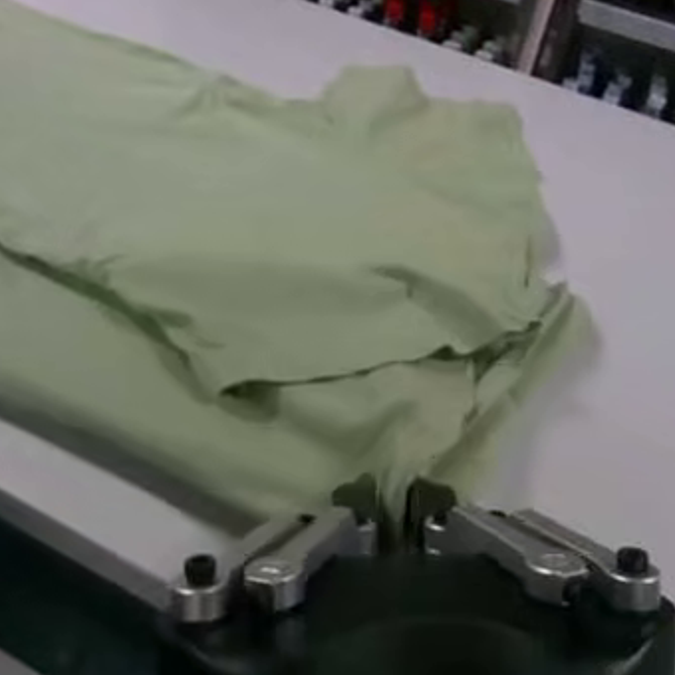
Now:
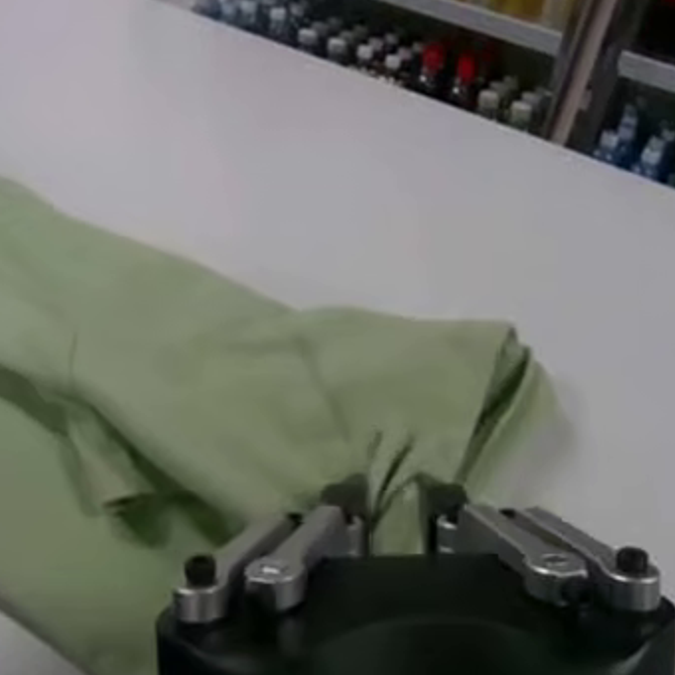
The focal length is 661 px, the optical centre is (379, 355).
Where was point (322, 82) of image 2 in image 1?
[318, 25]
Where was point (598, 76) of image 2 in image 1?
[557, 22]
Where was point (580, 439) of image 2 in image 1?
[611, 329]
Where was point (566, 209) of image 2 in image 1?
[564, 138]
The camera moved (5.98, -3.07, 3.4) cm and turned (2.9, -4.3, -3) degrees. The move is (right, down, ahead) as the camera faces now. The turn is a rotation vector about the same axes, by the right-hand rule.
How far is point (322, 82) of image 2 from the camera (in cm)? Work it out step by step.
Match in image 1: (318, 25)
Lens distortion: small
Without the rotation = (318, 25) rotated by (-2.9, 4.3, 3) degrees = (385, 65)
Shift in x = 385 - 322 = 63 px
Pixels from centre = 385 - 379 = 6 px
Depth = (focal length * move right - pixels from centre * move ahead) / shift = (661 * 5.98 - 6 * 3.4) / 63 = (3952.78 - 20.4) / 63 = 3932.38 / 63 = 62.4 cm
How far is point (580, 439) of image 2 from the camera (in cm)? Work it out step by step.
Match in image 1: (611, 329)
Lens distortion: small
Without the rotation = (611, 329) rotated by (-2.9, 4.3, 3) degrees = (668, 376)
Shift in x = 668 - 580 = 88 px
Pixels from centre = 668 - 379 = 289 px
Depth = (focal length * move right - pixels from centre * move ahead) / shift = (661 * 5.98 - 289 * 3.4) / 88 = (3952.78 - 982.6) / 88 = 2970.18 / 88 = 33.8 cm
